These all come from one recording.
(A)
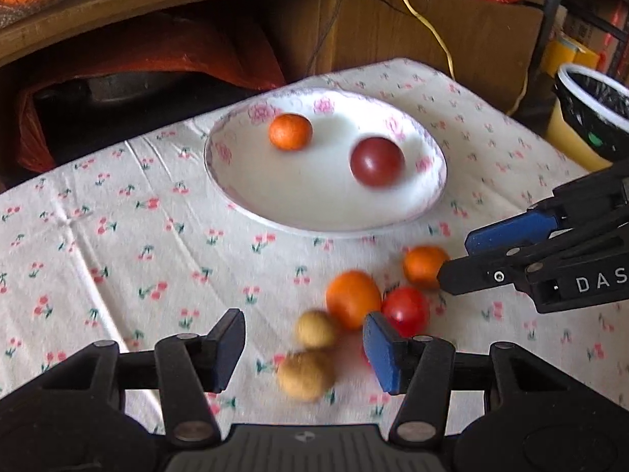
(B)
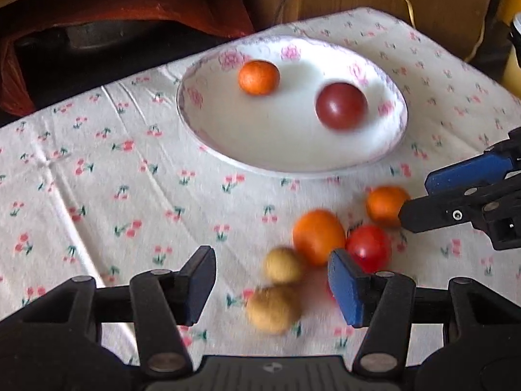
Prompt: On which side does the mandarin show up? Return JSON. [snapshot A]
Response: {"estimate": "right"}

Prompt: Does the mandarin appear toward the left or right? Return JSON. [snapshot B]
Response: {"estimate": "right"}

